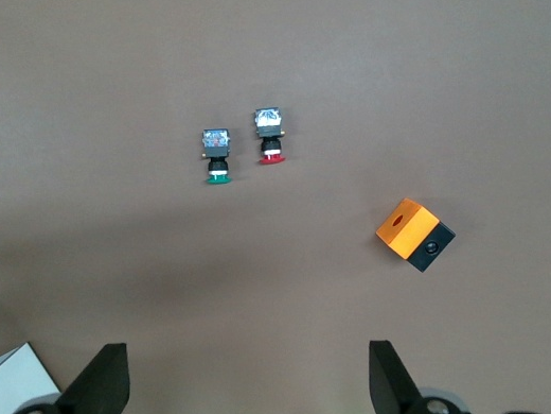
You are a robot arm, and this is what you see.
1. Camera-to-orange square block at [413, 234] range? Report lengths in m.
Roughly 0.565 metres
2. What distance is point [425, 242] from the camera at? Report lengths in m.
Roughly 0.568 metres
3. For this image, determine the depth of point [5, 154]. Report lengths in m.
Roughly 0.615 metres
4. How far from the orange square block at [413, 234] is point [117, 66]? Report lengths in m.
Roughly 0.487 metres
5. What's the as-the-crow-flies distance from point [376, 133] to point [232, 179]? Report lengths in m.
Roughly 0.228 metres
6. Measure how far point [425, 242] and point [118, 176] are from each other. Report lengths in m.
Roughly 0.460 metres
